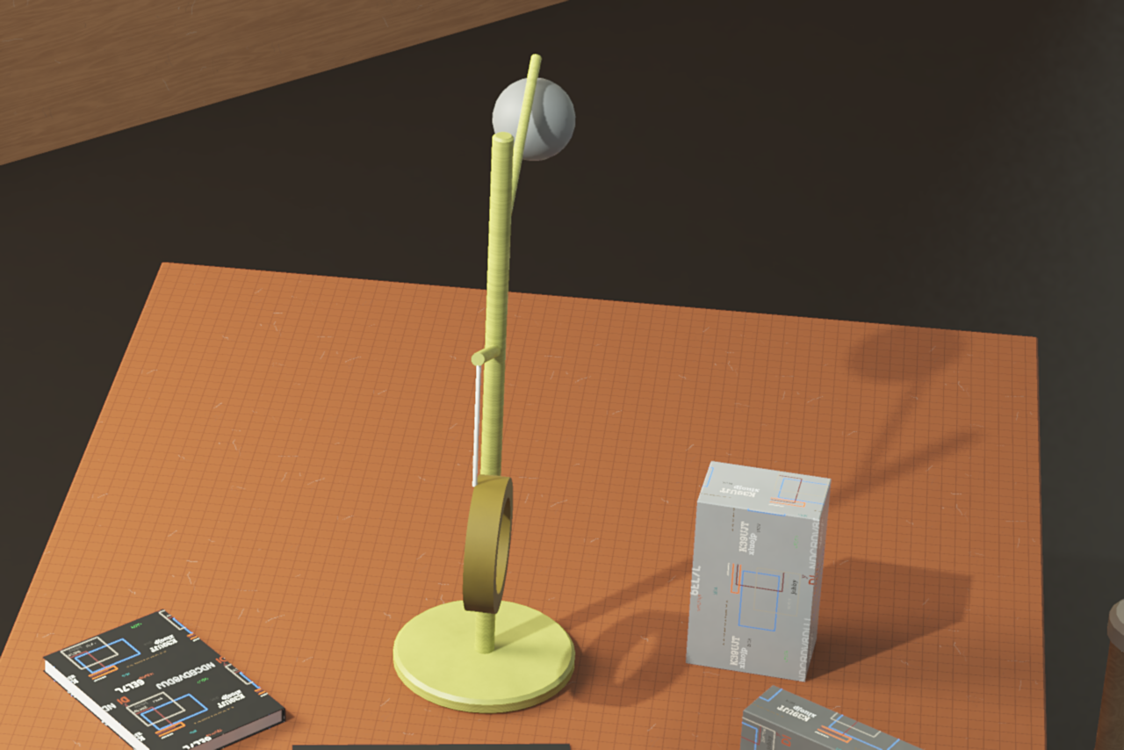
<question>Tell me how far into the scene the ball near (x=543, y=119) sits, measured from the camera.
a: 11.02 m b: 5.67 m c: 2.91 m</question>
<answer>c: 2.91 m</answer>
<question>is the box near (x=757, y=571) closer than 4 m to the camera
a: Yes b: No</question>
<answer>a: Yes</answer>
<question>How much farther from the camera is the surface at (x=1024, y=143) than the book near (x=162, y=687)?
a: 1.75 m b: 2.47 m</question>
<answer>b: 2.47 m</answer>
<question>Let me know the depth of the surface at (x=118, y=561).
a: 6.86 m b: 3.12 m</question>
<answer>b: 3.12 m</answer>
